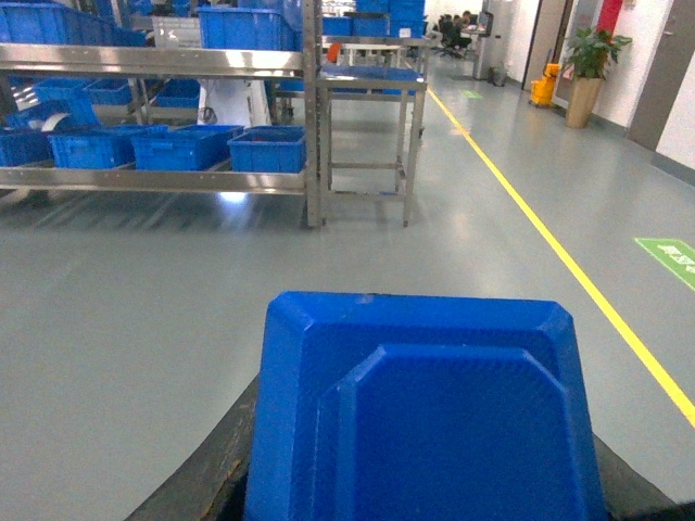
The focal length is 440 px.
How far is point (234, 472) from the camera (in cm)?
6.2
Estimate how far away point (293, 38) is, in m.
2.085
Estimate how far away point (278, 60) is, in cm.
188.1
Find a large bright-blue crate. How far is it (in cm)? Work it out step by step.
Pixel: (266, 149)
Edge pixels: (230, 149), (305, 149)
Span in pixels = 305 - 230 = 75 px
Physical span ≈ 36.0 cm
Depth = focal length · physical span / span in pixels = 440 · 36.0 / 75 = 211.2 cm
